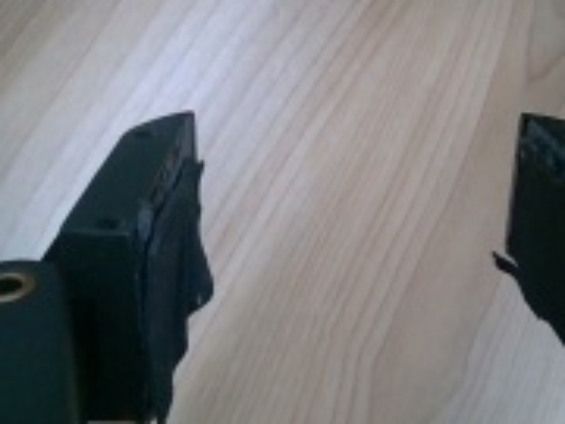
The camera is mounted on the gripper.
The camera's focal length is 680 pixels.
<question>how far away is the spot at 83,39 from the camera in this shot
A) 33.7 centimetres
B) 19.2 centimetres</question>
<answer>B</answer>
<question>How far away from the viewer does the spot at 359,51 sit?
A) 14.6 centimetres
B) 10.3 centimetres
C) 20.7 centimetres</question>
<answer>C</answer>
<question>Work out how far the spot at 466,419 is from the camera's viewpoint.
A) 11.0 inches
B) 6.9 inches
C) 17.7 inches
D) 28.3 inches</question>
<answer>B</answer>
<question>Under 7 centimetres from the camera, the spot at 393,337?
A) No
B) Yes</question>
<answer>A</answer>
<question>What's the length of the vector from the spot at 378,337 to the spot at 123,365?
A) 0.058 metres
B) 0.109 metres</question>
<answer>B</answer>
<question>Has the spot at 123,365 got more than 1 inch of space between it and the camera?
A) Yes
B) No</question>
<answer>A</answer>
